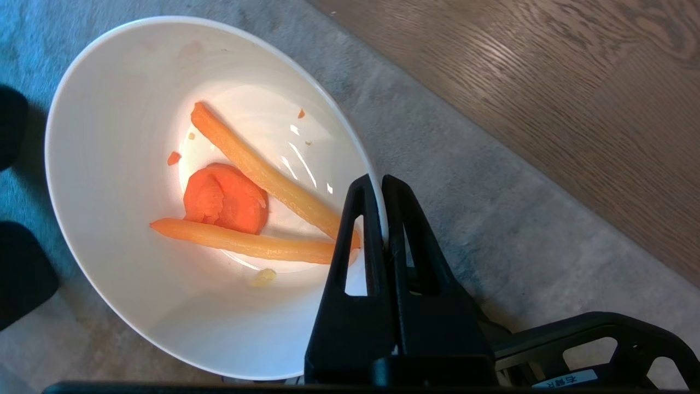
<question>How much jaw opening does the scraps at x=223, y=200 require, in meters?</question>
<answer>0.026 meters.</answer>
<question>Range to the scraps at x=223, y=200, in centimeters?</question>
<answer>15.0 centimeters.</answer>
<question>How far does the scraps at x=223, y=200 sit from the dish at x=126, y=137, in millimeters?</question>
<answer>44 millimeters.</answer>
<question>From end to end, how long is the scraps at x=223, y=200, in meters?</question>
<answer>0.037 meters.</answer>
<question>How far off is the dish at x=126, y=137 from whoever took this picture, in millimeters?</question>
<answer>137 millimeters.</answer>
